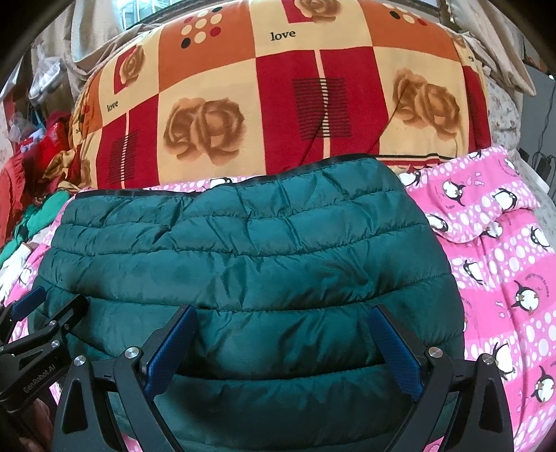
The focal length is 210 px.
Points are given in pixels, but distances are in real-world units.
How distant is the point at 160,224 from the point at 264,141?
0.956ft

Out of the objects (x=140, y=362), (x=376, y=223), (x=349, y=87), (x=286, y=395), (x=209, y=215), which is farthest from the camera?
(x=349, y=87)

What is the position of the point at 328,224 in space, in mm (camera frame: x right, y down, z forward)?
(37, -17, 163)

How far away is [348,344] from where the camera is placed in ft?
0.34

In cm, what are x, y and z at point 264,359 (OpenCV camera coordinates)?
(-0.8, 6.0, 10.2)

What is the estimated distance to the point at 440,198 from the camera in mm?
302

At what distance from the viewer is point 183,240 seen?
14.8 centimetres

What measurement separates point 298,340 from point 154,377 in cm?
7.5

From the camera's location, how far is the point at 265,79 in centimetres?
34.1

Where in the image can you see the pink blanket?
(504, 278)

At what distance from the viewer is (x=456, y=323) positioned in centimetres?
9.9

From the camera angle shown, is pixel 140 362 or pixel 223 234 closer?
pixel 140 362

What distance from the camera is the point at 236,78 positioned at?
344 mm

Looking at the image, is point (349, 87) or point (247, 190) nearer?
point (247, 190)

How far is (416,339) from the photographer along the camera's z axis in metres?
0.08

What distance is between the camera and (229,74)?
341 millimetres

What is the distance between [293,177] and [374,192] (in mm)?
78

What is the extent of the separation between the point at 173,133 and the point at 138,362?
0.49 metres
